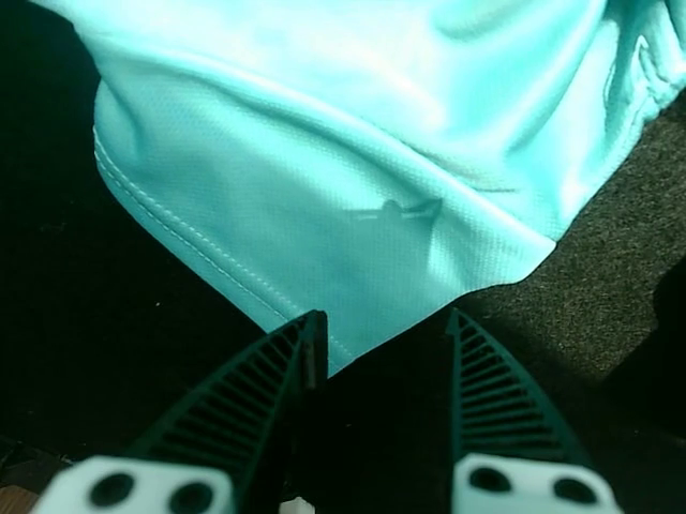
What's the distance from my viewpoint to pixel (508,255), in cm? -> 15.6
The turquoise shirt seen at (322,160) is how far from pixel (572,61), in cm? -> 7.4
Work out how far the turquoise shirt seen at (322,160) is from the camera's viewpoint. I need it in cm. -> 15.1
